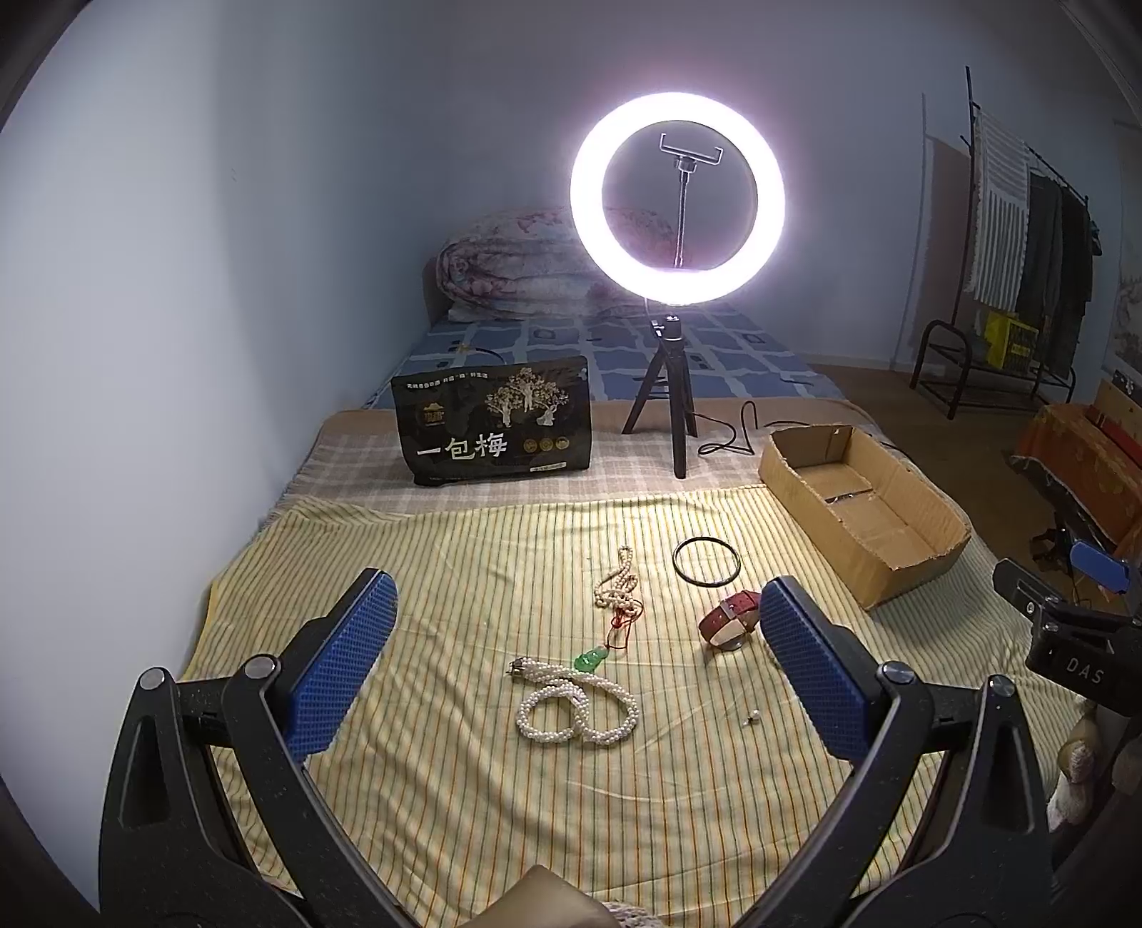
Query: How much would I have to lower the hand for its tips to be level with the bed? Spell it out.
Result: Twenty-three centimetres
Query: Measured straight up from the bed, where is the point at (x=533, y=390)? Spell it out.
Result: Eleven centimetres
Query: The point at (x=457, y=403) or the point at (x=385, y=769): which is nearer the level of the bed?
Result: The point at (x=385, y=769)
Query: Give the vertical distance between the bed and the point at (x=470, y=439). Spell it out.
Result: Five centimetres
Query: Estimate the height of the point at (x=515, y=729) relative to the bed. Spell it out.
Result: Zero centimetres
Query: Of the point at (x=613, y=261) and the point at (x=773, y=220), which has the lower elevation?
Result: The point at (x=613, y=261)
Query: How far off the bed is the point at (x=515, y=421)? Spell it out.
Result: Seven centimetres
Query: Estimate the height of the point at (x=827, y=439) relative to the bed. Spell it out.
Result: Four centimetres
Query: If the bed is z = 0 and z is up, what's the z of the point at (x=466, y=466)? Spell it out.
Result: Two centimetres
